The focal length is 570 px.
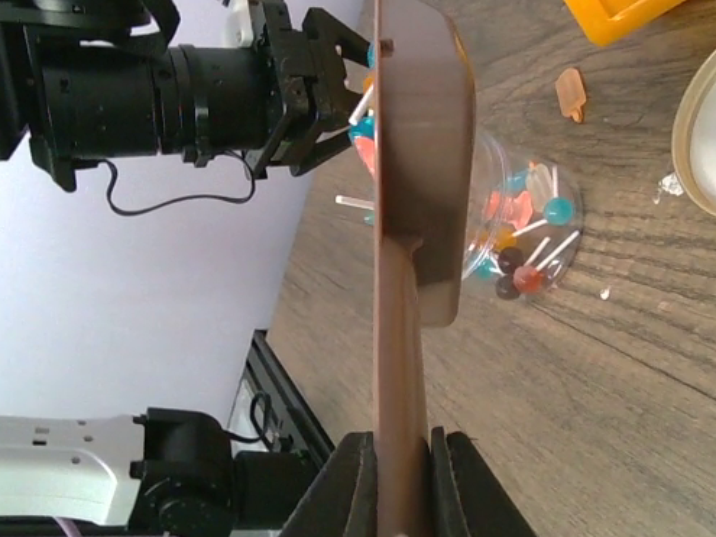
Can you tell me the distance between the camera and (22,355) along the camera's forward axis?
681mm

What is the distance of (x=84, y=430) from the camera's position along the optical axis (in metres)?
0.419

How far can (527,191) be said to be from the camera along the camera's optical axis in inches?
12.15

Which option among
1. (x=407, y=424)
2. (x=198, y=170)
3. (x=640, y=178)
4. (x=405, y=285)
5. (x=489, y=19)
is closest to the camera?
(x=407, y=424)

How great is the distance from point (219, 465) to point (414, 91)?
0.387m

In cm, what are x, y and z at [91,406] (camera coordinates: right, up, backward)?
(-33.2, -17.2, -72.7)

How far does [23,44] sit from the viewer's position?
0.868 feet

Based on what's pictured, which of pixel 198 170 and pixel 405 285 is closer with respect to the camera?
pixel 405 285

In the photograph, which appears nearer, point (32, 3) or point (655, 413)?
point (655, 413)

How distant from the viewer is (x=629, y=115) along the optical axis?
26.5 cm

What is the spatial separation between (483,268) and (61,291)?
546 mm

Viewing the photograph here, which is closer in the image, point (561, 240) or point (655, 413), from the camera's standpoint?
point (655, 413)

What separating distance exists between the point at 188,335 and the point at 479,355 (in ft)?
1.661

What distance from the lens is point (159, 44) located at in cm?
28.8

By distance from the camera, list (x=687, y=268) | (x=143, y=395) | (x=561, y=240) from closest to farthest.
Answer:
(x=687, y=268)
(x=561, y=240)
(x=143, y=395)

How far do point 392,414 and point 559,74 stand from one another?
11.35 inches

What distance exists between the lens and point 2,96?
10.24 inches

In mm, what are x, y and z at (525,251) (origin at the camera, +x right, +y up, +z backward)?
(91, 9, -300)

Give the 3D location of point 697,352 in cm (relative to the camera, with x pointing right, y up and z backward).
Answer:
(13.2, -3.3, -21.1)

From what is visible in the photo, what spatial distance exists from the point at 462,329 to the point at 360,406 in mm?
140

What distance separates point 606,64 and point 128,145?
25.2 centimetres

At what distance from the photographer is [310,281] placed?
0.621 m

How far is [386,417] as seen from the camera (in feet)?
0.290
